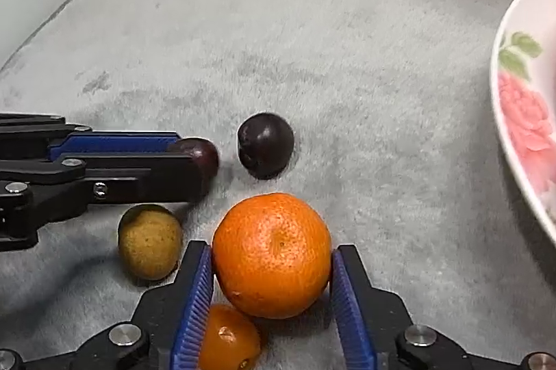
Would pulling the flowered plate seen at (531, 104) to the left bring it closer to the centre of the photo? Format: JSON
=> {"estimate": "yes"}
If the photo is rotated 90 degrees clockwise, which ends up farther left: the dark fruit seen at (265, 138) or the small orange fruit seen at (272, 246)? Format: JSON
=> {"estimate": "the small orange fruit"}
